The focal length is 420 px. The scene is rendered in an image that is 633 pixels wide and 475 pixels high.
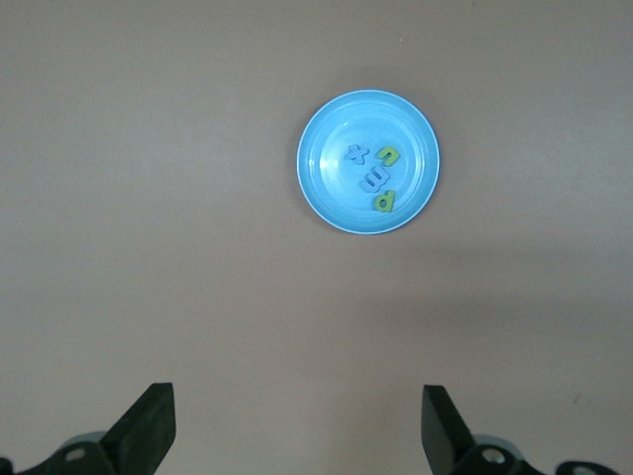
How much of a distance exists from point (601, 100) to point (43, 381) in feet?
3.121

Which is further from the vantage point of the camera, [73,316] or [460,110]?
[73,316]

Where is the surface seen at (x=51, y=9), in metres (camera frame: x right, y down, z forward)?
(-0.381, -0.328, 0.618)

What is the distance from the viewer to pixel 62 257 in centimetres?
65.4

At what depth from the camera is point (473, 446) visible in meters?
0.111

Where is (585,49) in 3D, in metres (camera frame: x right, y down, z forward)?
(0.377, -0.263, 0.583)

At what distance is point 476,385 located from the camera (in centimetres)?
63.9

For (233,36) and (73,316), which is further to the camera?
(73,316)

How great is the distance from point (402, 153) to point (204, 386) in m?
0.472

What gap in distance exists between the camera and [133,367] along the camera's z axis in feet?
2.185

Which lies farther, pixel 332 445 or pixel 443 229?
pixel 332 445

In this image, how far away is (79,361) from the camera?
67.0 centimetres

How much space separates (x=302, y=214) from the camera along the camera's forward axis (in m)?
0.627

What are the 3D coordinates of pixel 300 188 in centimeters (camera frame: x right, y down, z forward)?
(-2.3, -7.2, 62.4)

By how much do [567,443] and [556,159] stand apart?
1.445 feet

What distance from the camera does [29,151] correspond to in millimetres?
640

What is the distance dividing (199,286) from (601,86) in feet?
2.137

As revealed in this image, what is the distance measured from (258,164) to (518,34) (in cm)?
41.0

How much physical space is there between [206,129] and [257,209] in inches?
5.44

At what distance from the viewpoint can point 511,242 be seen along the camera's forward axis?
61.5 cm

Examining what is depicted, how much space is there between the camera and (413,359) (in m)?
0.640
